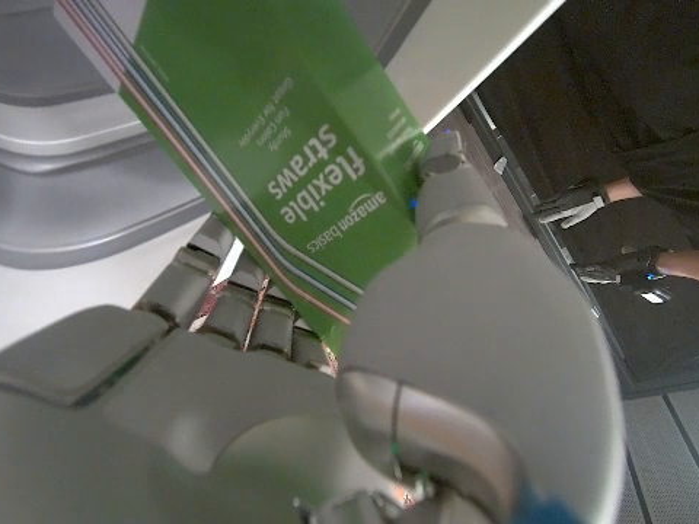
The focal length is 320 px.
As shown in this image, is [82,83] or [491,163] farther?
[491,163]

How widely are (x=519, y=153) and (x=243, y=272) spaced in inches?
64.83

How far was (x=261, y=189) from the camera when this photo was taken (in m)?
0.104

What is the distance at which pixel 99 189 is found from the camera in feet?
0.538

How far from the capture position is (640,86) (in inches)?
27.86

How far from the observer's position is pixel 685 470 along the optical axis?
1350mm

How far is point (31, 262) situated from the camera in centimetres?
13.4

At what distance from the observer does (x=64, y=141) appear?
157 mm

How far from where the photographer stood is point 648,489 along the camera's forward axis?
1347 mm

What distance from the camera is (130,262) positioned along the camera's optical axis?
16.9cm

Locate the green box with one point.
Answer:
(281, 162)

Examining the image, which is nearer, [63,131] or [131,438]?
[131,438]

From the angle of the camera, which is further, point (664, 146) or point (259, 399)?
point (664, 146)

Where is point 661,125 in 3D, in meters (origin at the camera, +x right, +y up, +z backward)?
(0.604, 0.244, -0.712)

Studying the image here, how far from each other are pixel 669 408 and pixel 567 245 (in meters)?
0.775

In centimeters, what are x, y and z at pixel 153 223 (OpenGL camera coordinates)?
(-11.5, 2.1, -17.9)
